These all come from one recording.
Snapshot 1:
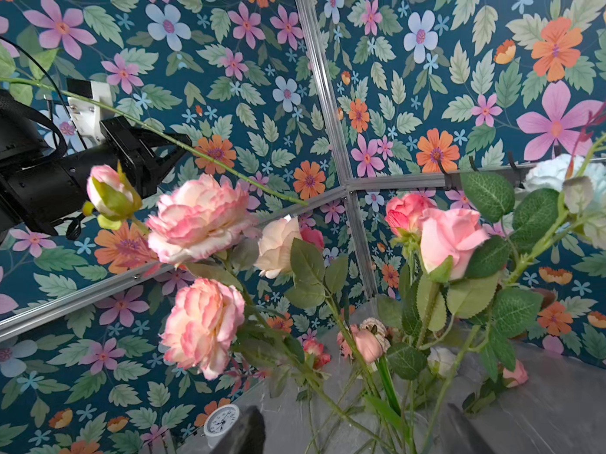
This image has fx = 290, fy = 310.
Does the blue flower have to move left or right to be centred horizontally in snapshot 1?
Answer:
right
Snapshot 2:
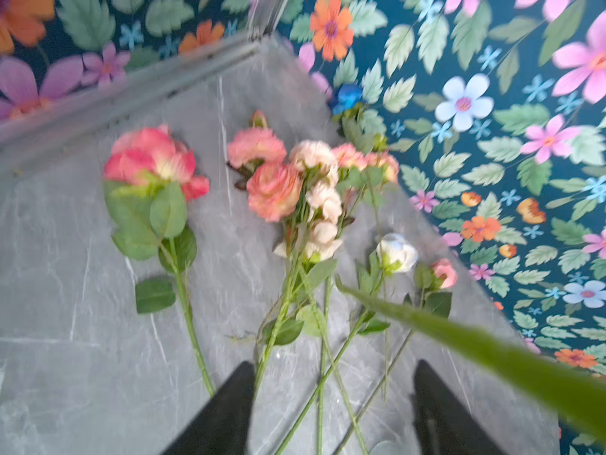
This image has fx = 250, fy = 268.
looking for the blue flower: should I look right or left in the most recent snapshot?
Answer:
right
